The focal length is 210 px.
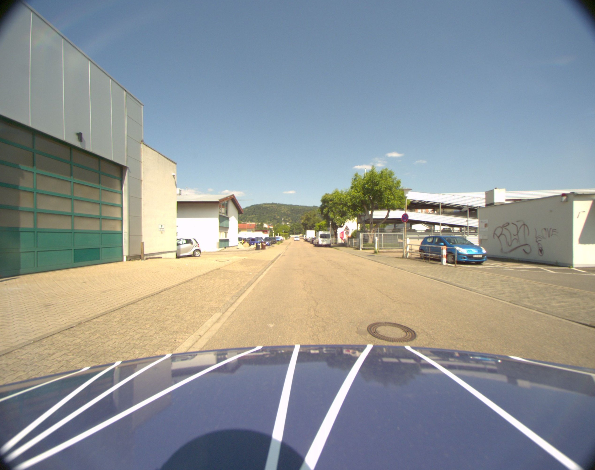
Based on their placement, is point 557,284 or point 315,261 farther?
point 315,261

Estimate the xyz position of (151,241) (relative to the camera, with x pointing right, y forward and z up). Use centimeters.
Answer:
(-847, 1243, -41)

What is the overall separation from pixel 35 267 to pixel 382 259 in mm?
16641

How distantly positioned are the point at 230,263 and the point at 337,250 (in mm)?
15227

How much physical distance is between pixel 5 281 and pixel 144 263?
15.7ft

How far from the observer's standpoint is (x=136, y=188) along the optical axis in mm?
11382

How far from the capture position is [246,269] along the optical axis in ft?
36.0

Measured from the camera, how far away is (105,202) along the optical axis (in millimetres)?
9869

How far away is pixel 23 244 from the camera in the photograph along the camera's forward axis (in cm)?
685

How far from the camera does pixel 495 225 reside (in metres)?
13.7

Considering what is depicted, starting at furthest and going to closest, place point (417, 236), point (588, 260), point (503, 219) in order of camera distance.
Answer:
point (417, 236), point (503, 219), point (588, 260)

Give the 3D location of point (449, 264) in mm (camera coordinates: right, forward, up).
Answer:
(7753, 10907, -1542)

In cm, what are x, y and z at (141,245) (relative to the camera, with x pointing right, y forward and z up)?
(-809, 1114, -56)

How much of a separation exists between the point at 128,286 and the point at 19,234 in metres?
3.85

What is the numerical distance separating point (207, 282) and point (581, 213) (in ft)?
51.7

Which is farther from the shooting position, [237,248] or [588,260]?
[237,248]

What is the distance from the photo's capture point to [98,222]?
9442mm

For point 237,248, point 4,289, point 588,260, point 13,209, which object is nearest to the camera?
point 4,289

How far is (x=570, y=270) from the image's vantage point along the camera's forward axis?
367 inches

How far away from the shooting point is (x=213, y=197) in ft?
81.3

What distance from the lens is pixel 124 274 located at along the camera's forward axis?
844 cm

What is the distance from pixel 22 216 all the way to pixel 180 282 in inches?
207

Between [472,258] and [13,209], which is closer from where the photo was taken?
[13,209]
